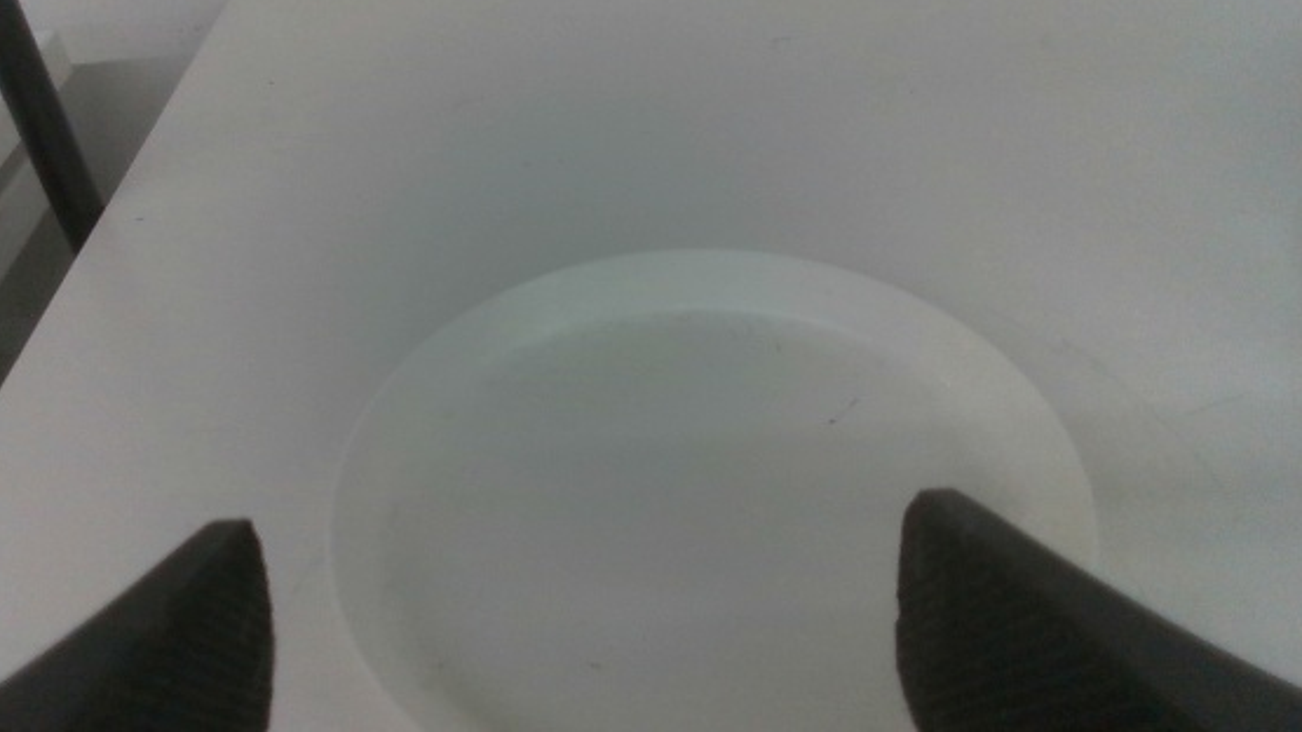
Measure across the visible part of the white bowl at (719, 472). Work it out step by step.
Real span ≈ 18.6 cm
Edges: (338, 491), (1087, 491)
Span in pixels = 1087 - 338 = 749 px
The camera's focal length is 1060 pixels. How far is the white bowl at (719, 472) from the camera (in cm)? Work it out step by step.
Distance = focal length * real span / span in pixels = 1060 * 18.6 / 749 = 26.3 cm
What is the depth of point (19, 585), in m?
0.285
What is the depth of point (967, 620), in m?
0.101
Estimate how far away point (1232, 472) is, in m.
0.272
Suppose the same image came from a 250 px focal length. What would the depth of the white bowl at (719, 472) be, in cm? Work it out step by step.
Distance = focal length * real span / span in pixels = 250 * 18.6 / 749 = 6.2 cm
